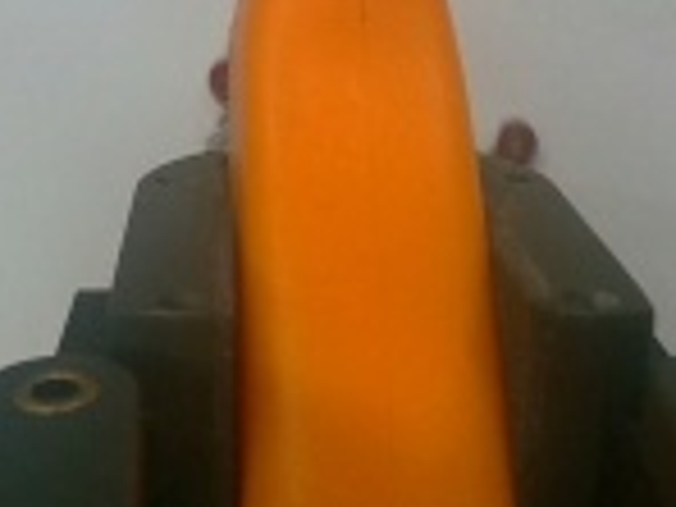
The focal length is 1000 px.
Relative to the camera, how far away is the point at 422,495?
0.254 feet

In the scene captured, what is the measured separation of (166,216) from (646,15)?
0.525 ft

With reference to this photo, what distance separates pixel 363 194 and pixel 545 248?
0.060ft

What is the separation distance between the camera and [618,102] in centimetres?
21.1

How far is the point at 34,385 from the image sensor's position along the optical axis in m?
0.073

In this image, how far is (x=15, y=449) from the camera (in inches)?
2.59

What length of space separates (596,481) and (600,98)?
5.72 inches

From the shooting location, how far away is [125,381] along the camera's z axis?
7.3cm

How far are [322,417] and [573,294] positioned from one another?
22 mm

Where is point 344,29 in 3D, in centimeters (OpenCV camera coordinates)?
(0.0, -1.8, 7.9)

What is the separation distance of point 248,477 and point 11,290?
0.487 ft

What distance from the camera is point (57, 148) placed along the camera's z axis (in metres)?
0.229

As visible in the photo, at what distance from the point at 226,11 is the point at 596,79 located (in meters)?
0.089

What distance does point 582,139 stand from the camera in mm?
208

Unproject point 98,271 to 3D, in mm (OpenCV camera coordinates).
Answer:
(-52, 4, 211)

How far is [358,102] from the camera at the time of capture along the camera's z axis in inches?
3.04

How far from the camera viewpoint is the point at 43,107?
0.775 ft

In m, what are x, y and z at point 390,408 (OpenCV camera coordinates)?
(0.004, 0.012, 0.079)
